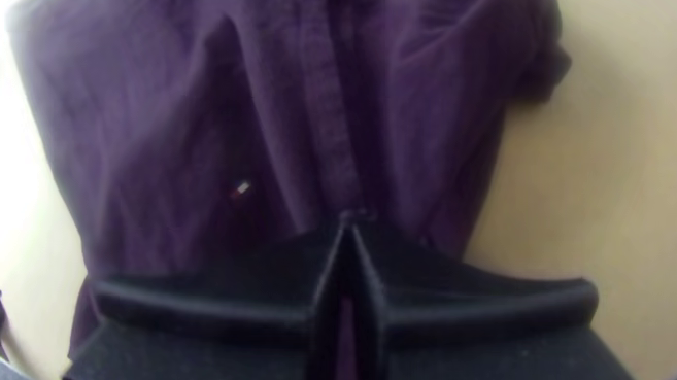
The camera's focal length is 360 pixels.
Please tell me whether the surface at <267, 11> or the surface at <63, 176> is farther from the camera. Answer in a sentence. The surface at <63, 176> is farther.
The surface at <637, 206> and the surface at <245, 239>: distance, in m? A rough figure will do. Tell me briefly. approx 0.24 m
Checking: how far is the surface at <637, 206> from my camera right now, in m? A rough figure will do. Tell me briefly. 0.17 m or so.
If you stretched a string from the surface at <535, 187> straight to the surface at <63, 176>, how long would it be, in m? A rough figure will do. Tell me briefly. Around 0.31 m, point to point.
